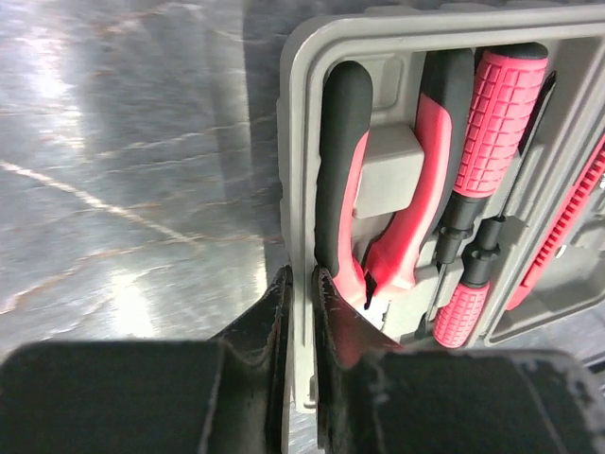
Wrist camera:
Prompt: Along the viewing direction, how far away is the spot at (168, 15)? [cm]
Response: 9.7cm or so.

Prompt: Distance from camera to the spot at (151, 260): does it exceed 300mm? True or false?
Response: False.

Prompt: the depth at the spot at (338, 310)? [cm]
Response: Roughly 9.8cm from the viewpoint.

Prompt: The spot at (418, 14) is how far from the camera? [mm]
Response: I'd say 94mm.

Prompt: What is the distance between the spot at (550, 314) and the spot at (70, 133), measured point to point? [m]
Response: 0.307m

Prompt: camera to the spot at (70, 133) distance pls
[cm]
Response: It's roughly 10.5cm from the lens.

